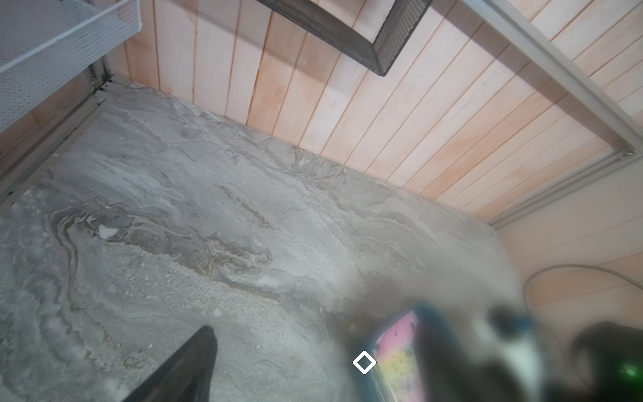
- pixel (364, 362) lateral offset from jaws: right 64 millimetres
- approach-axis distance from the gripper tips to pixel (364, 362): 115 millimetres
